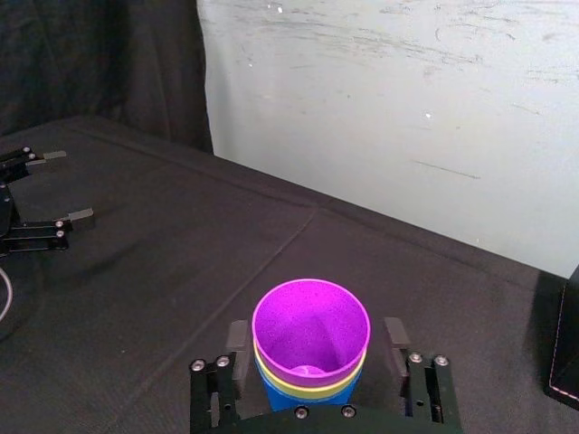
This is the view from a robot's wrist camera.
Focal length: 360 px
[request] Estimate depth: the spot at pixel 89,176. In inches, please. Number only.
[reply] 20.9
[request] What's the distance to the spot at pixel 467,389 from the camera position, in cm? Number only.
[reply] 27.1
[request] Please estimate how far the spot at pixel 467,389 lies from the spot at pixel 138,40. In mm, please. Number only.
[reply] 819
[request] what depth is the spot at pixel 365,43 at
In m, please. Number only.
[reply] 0.615
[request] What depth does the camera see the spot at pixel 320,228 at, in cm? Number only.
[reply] 43.0
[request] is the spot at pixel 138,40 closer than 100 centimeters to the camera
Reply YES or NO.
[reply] YES
